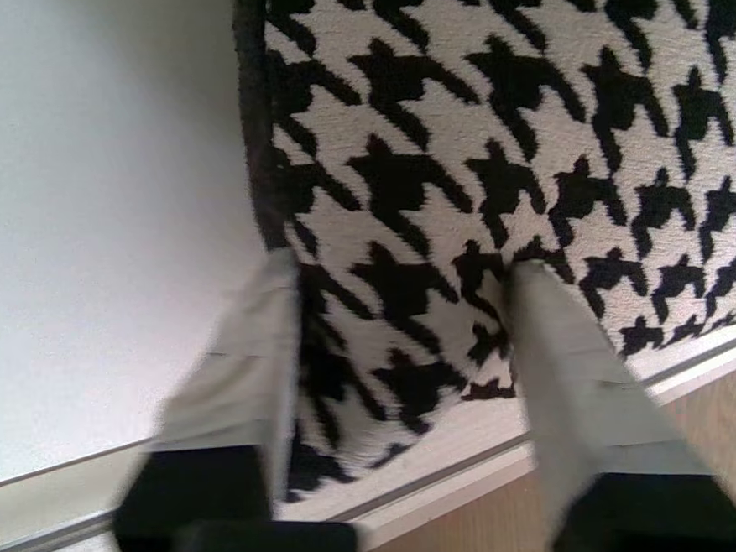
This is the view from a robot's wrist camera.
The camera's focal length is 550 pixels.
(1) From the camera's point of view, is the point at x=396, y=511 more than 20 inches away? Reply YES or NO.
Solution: NO
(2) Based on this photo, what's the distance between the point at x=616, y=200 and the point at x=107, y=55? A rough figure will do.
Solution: 6 inches
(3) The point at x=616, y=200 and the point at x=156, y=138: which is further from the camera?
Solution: The point at x=156, y=138
